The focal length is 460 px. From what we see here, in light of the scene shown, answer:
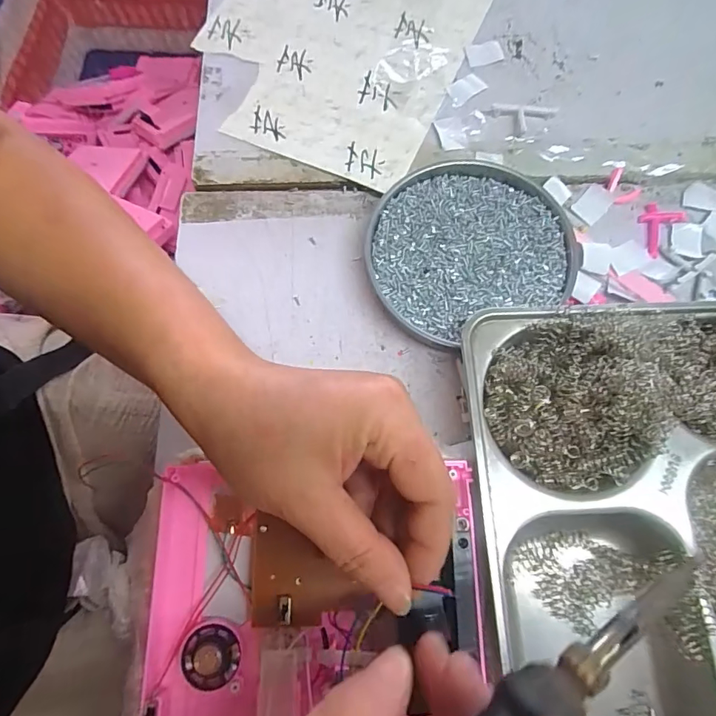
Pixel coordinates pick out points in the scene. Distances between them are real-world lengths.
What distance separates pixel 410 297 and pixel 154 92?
0.825 metres

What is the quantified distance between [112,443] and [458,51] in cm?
41.3

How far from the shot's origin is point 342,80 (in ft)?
1.196

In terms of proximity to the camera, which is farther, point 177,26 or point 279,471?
point 177,26

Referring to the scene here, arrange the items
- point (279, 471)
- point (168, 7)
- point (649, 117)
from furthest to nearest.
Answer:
point (168, 7) > point (649, 117) > point (279, 471)

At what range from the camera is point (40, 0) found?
96.5 centimetres

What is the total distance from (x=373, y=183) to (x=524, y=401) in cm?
18.9

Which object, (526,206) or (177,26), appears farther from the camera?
(177,26)

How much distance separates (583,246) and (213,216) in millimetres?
267

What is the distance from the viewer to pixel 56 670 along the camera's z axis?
318 millimetres

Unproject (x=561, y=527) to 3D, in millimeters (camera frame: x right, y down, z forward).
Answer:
(117, 98, 267)

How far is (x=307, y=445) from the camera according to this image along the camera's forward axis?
17.4 cm

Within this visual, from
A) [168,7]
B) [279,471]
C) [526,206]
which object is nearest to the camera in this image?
[279,471]

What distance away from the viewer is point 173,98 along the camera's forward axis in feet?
2.823

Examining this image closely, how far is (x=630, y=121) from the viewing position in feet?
1.154

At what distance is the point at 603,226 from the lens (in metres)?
0.335

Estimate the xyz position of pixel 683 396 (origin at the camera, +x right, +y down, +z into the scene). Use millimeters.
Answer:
(180, 22, 257)

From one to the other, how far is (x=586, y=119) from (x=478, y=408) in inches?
10.02

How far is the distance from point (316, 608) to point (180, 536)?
3.18 inches

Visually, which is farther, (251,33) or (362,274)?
(251,33)

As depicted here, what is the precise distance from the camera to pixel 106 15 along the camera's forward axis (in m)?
0.993

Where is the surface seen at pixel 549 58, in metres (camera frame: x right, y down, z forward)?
(0.154, -0.242, 0.374)

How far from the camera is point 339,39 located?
14.96 inches
